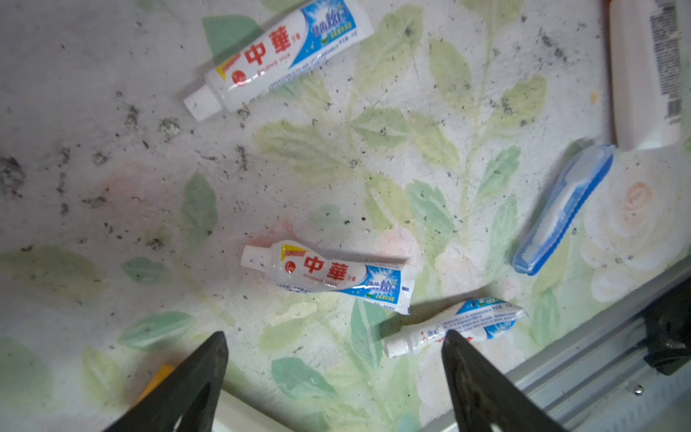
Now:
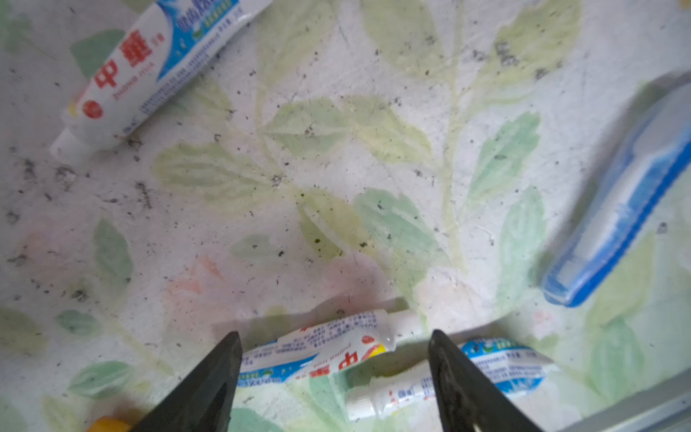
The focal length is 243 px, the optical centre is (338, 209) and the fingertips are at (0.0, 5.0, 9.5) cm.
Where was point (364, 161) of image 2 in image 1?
[416, 160]
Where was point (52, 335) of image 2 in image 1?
[113, 282]
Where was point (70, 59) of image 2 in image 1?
[200, 29]
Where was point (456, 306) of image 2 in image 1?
[460, 274]
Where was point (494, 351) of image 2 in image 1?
[485, 305]
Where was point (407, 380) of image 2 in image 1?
[433, 324]
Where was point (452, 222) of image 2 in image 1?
[465, 213]
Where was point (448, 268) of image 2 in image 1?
[459, 245]
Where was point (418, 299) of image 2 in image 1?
[437, 267]
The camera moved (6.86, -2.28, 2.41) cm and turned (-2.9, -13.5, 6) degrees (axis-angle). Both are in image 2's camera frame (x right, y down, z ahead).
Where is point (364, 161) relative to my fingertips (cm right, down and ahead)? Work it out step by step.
In image 1: (416, 160)
Lens distortion: small
Corrected for the turn = (416, 160) rotated by (2.9, 13.5, -6) degrees = (480, 129)
Disparity in x = 480 − 364 = 116 px
Pixels from centre = 480 − 338 = 142 px
Depth = (focal length × move right − pixels from centre × move ahead) / disparity = (243 × 6.86 − 142 × 2.41) / 116 = (1666.98 − 342.22) / 116 = 1324.76 / 116 = 11.4 cm
Right of the camera ≈ 1.3 cm
Down from the camera ≈ -2.1 cm
From the fingertips = (right, down, depth) − fingertips = (1.3, -2.1, 11.4) − (0.0, 5.0, 9.5) = (1.3, -7.1, 1.9) cm
Would closing now pinch that exact spot? no
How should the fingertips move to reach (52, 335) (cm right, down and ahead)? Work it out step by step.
In image 1: (113, 282)
Lens distortion: small
Corrected for the turn = (113, 282) rotated by (2.9, 13.5, -6) degrees = (210, 275)
Disparity in x = 210 − 52 = 158 px
Pixels from centre = 210 − 338 = -128 px
Depth = (focal length × move right − pixels from centre × move ahead) / disparity = (243 × 6.86 − (-128) × 2.41) / 158 = (1666.98 − (-308.48)) / 158 = 1975.46 / 158 = 12.5 cm
Right of the camera ≈ -14.8 cm
Down from the camera ≈ 6.1 cm
From the fingertips = (right, down, depth) − fingertips = (-14.8, 6.1, 12.5) − (0.0, 5.0, 9.5) = (-14.8, 1.1, 3.0) cm
Would closing now pinch that exact spot? no
